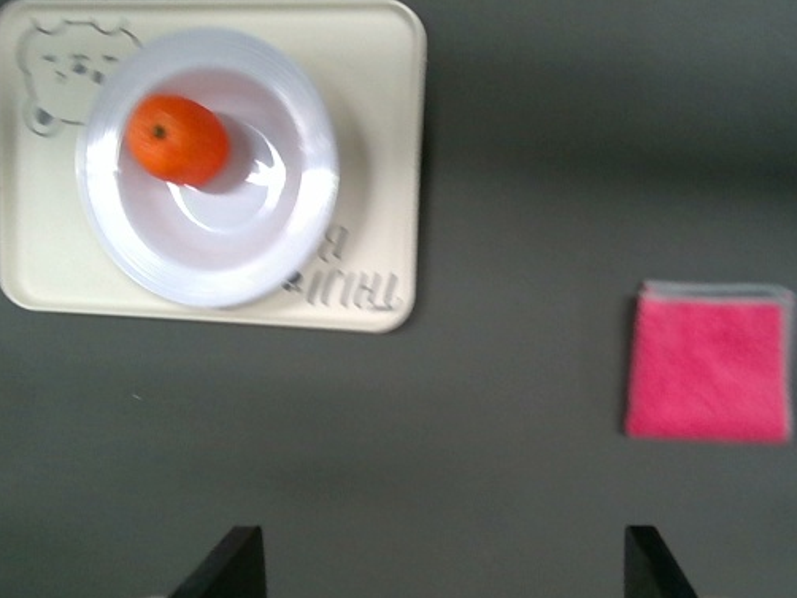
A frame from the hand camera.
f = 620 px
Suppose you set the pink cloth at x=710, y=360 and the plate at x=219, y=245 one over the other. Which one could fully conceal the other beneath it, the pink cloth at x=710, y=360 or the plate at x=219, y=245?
The plate
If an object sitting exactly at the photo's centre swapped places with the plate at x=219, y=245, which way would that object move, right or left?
Left
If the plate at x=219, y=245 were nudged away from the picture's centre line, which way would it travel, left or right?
Left
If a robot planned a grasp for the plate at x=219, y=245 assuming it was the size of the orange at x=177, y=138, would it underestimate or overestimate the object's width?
Underestimate
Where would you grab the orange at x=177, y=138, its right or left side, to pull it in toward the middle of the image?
Right
